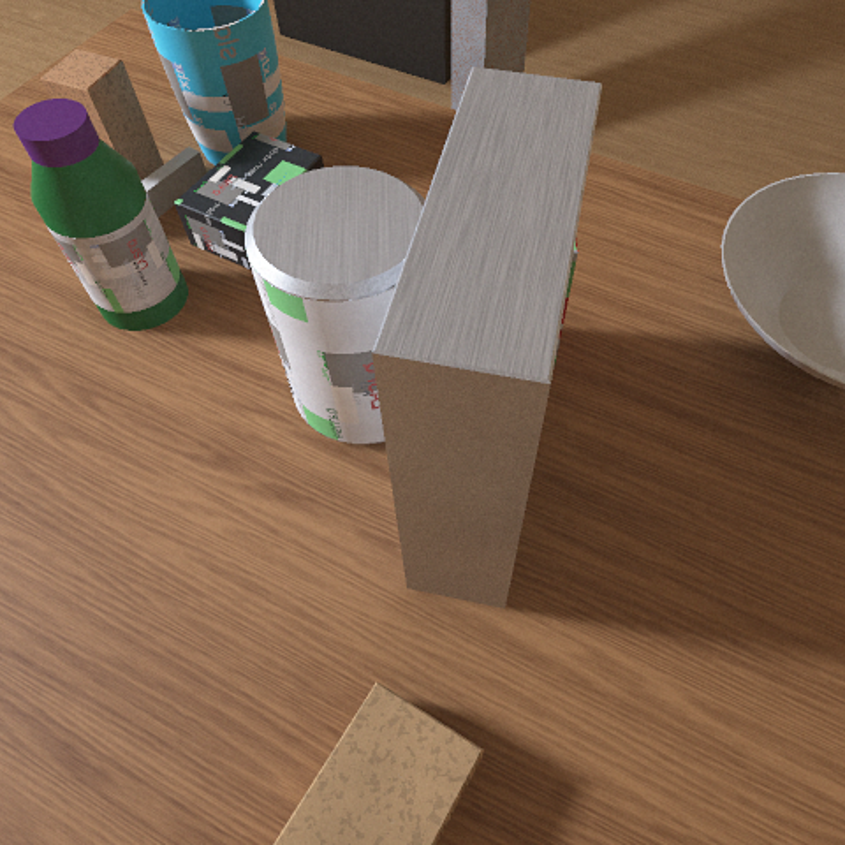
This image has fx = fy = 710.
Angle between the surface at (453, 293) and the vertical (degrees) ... 90
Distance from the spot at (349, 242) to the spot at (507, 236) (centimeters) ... 9.6
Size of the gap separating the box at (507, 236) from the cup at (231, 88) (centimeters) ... 20.2
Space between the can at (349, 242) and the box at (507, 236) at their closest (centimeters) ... 0.9
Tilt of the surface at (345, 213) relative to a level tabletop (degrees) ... 0
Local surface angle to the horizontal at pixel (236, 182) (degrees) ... 0
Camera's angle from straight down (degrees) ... 33
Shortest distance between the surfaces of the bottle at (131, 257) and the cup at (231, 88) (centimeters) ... 8.4
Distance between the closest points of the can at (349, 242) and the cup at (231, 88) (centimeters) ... 14.9
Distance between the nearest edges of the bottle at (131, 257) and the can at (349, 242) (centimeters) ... 8.1
